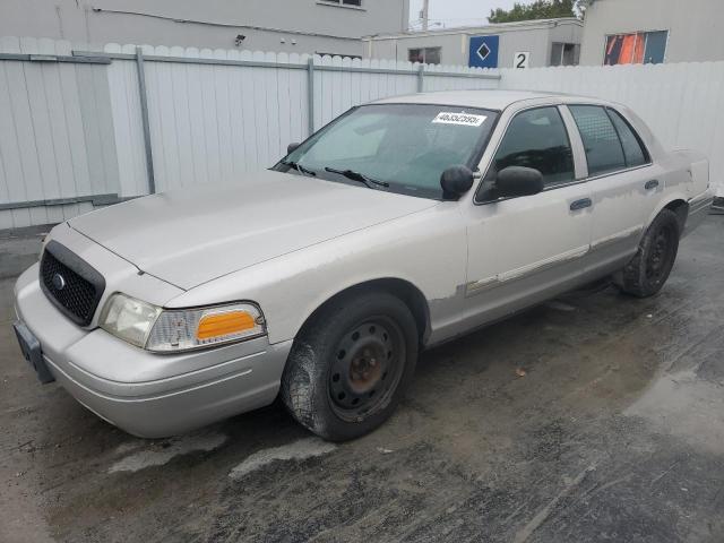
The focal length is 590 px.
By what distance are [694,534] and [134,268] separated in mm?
2578

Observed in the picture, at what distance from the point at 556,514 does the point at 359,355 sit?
1124 mm

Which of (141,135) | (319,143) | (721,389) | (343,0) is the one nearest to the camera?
(721,389)

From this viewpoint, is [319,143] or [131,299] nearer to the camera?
[131,299]

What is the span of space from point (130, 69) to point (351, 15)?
12.2 meters

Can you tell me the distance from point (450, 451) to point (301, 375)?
867 millimetres

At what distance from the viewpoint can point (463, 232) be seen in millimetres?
3195

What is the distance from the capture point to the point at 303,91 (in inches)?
344

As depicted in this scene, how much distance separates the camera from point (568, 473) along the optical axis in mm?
2787

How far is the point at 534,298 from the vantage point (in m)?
3.86

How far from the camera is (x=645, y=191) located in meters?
4.59

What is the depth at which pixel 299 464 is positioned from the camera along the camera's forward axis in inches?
112

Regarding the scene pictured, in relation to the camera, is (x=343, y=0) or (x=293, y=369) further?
(x=343, y=0)

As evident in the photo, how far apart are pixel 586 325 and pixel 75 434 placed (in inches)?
143

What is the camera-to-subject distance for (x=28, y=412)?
3248 millimetres

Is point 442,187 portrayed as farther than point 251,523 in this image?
Yes

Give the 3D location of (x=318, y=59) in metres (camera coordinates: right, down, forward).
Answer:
(-0.65, -3.15, 8.80)

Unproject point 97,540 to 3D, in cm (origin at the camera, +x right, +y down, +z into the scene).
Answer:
(-105, 106, 234)

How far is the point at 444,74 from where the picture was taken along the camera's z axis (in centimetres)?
1047

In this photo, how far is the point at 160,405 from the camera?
232cm

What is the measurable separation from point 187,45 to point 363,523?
1452 centimetres

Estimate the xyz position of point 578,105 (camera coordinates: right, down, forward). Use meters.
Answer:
(1.56, -1.19, 4.26)

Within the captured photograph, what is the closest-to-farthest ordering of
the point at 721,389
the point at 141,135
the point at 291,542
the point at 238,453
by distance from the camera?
the point at 291,542 < the point at 238,453 < the point at 721,389 < the point at 141,135
